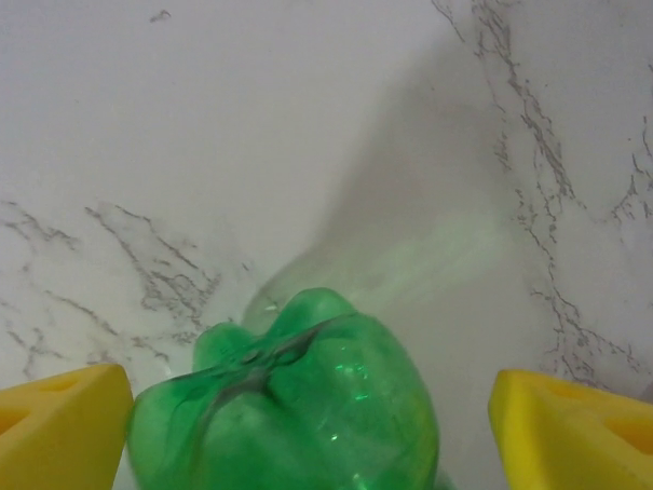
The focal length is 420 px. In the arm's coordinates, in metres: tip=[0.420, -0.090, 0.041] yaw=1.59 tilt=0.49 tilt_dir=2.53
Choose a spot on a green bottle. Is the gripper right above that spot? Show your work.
Green bottle: at (287, 421)
Where the gripper would land: (310, 388)
Gap right in the picture ≈ -0.009 m
Gap up in the picture ≈ 0.002 m
Picture right, in the arm's axes = (cos(yaw), sin(yaw)) = (cos(1.59), sin(1.59)) = (-0.019, 1.000)
Picture up, in the arm's axes = (-sin(yaw), cos(yaw)) = (-1.000, -0.019)
Move = gap right × picture right + gap up × picture up = -0.009 × (-0.019, 1.000) + 0.002 × (-1.000, -0.019) = (-0.002, -0.009) m
New position = tip + move = (0.420, -0.090) + (-0.002, -0.009) = (0.418, -0.099) m
Distance to move = √((-0.002)² + (-0.009)²) = 0.009 m
Lined up (within 0.02 m)? 0.009 < 0.02, so yes
